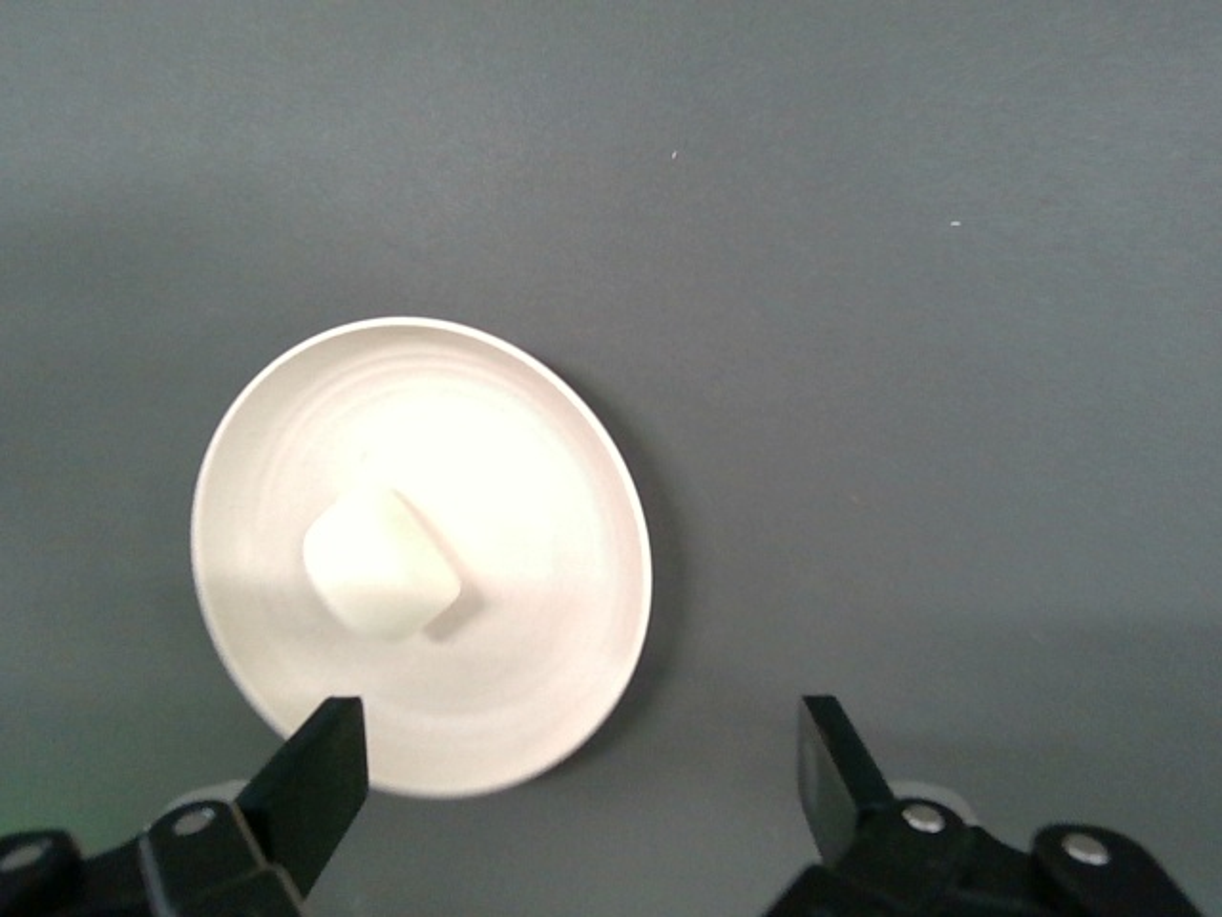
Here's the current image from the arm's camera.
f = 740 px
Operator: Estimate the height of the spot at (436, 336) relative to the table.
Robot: 18 millimeters.
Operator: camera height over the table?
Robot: 298 millimeters.
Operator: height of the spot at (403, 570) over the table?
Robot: 31 millimeters.
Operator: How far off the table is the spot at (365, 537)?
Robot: 35 millimeters.
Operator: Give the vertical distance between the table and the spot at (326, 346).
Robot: 23 millimeters.
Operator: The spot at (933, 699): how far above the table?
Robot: 0 millimeters.
